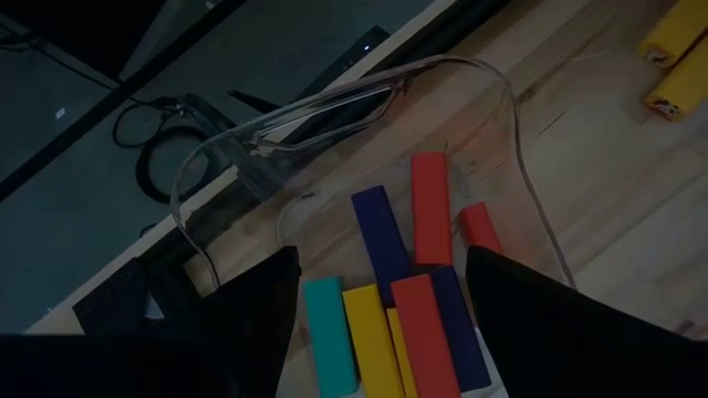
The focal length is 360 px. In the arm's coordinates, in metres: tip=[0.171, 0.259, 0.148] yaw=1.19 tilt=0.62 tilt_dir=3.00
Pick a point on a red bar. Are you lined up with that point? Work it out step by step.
Red bar: at (428, 164)
Where the gripper would land if it went straight down: (406, 279)
Gap right in the image ≈ 0.018 m
Gap up in the image ≈ 0.077 m
Image right, in the arm's axes = (cos(yaw), sin(yaw)) = (cos(1.19), sin(1.19)) = (0.372, 0.928)
Image up, in the arm's axes = (-sin(yaw), cos(yaw)) = (-0.928, 0.372)
Move = gap right · image right + gap up · image up = 0.018 · (0.372, 0.928) + 0.077 · (-0.928, 0.372) = (-0.065, 0.045) m
Target = tip + move = (0.171, 0.259) + (-0.065, 0.045) = (0.106, 0.304) m
Length of the move = √((-0.065)² + 0.045²) = 0.079 m
Lined up (within 0.02 m)? 0.079 ≥ 0.02, so no
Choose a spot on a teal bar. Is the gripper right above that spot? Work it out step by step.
Teal bar: at (337, 380)
Where the gripper would land if it went straight down: (406, 279)
Gap right in the image ≈ -0.046 m
Gap up in the image ≈ -0.062 m
Image right, in the arm's axes = (cos(yaw), sin(yaw)) = (cos(1.19), sin(1.19)) = (0.372, 0.928)
Image up, in the arm's axes = (-sin(yaw), cos(yaw)) = (-0.928, 0.372)
Move = gap right · image right + gap up · image up = -0.046 · (0.372, 0.928) + (-0.062) · (-0.928, 0.372) = (0.040, -0.066) m
Target = tip + move = (0.171, 0.259) + (0.040, -0.066) = (0.211, 0.193) m
Length of the move = √(0.040² + (-0.066)²) = 0.077 m
Lined up (within 0.02 m)? 0.077 ≥ 0.02, so no
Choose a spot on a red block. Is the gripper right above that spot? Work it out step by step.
Red block: at (414, 294)
Where the gripper would land if it went straight down: (406, 279)
Gap right in the image ≈ 0.005 m
Gap up in the image ≈ -0.009 m
Image right, in the arm's axes = (cos(yaw), sin(yaw)) = (cos(1.19), sin(1.19)) = (0.372, 0.928)
Image up, in the arm's axes = (-sin(yaw), cos(yaw)) = (-0.928, 0.372)
Move = gap right · image right + gap up · image up = 0.005 · (0.372, 0.928) + (-0.009) · (-0.928, 0.372) = (0.010, 0.001) m
Target = tip + move = (0.171, 0.259) + (0.010, 0.001) = (0.181, 0.260) m
Length of the move = √(0.010² + 0.001²) = 0.010 m
Lined up (within 0.02 m)? 0.010 < 0.02, so yes
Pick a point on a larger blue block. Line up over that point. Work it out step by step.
Larger blue block: at (387, 250)
Where the gripper would land if it went straight down: (406, 279)
Gap right in the image ≈ -0.012 m
Gap up in the image ≈ 0.020 m
Image right, in the arm's axes = (cos(yaw), sin(yaw)) = (cos(1.19), sin(1.19)) = (0.372, 0.928)
Image up, in the arm's axes = (-sin(yaw), cos(yaw)) = (-0.928, 0.372)
Move = gap right · image right + gap up · image up = -0.012 · (0.372, 0.928) + 0.020 · (-0.928, 0.372) = (-0.023, -0.004) m
Target = tip + move = (0.171, 0.259) + (-0.023, -0.004) = (0.148, 0.255) m
Length of the move = √((-0.023)² + (-0.004)²) = 0.023 m
Lined up before moving (within 0.02 m)? 0.023 ≥ 0.02, so no
